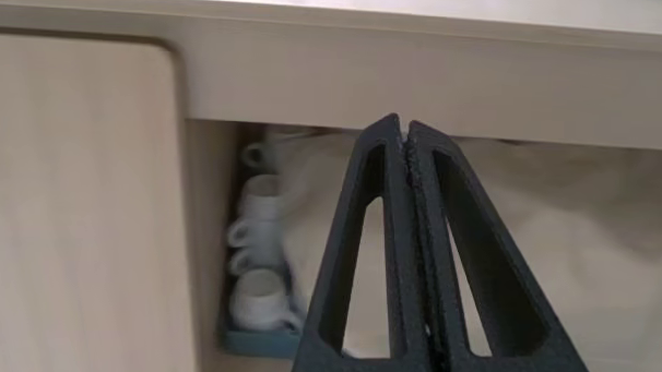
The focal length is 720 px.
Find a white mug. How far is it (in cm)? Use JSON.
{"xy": [261, 310], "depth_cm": 85.6}
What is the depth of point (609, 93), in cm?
56.7
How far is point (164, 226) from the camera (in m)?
0.64
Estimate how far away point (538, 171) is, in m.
0.86
